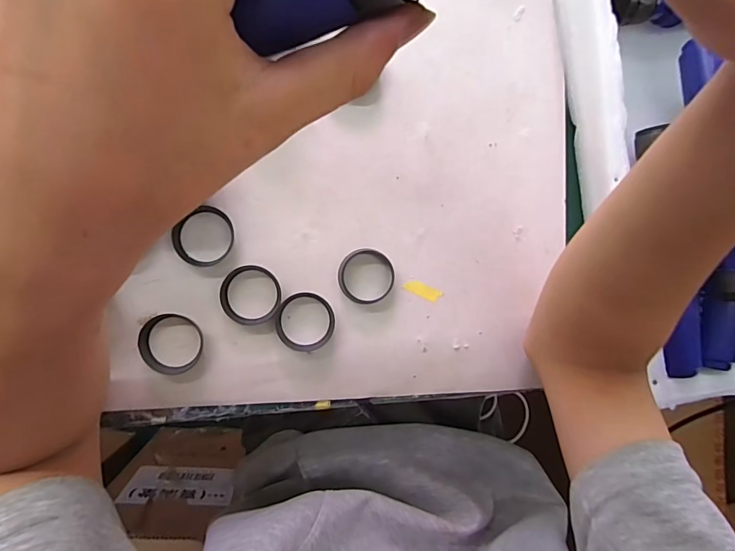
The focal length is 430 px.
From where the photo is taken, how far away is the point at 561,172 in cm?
36.1

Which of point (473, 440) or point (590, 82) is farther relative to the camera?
point (473, 440)

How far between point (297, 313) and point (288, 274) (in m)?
0.031

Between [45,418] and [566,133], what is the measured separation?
40.5 cm

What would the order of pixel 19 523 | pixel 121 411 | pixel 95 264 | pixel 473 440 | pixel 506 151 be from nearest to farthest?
1. pixel 95 264
2. pixel 19 523
3. pixel 121 411
4. pixel 506 151
5. pixel 473 440

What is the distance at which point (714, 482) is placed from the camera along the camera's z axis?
1.977 ft

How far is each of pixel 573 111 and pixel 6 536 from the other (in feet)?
1.511

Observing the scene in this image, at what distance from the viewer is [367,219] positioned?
0.344 m

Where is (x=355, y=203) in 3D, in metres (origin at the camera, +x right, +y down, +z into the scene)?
(-0.009, -0.057, 0.342)

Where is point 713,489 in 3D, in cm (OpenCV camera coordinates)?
(48.6, 30.1, 60.8)

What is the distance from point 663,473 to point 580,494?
5.0cm

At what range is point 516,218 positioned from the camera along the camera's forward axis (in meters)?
0.360

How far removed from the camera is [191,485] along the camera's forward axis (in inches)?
30.62

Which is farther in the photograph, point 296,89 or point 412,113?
point 412,113

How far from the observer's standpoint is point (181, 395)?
324 millimetres

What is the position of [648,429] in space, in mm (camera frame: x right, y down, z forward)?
(174, 96, 269)

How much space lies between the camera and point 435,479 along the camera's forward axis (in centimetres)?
42.0

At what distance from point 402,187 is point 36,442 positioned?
28.2cm

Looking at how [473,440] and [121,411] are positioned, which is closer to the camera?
[121,411]

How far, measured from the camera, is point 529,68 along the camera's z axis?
356 mm

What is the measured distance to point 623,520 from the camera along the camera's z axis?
0.815 feet

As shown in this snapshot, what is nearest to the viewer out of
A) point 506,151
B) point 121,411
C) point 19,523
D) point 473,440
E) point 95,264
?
point 95,264

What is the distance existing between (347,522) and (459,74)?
14.81 inches
